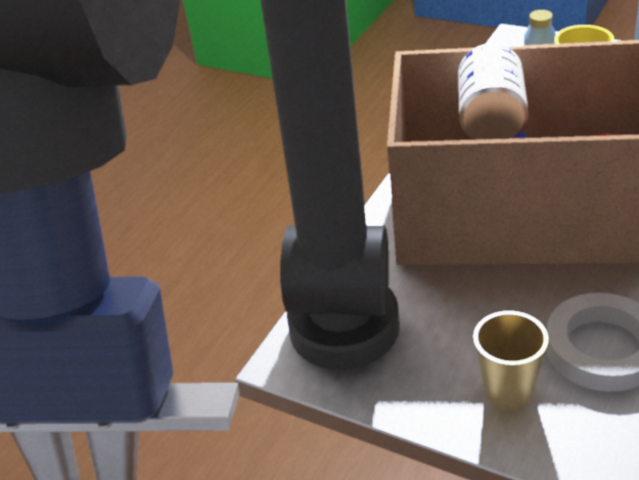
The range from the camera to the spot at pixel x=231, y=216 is 247.9 centimeters.
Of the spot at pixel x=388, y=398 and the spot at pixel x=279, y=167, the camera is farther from the spot at pixel x=279, y=167.
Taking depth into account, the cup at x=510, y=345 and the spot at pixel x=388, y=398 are 13.4 centimeters apart.
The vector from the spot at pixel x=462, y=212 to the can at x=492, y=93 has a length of 13.3 centimeters.
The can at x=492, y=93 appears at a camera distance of 100.2 centimeters.
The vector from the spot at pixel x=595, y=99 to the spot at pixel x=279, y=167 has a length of 155.0 centimeters.
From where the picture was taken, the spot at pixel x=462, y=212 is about 103.5 centimeters away.
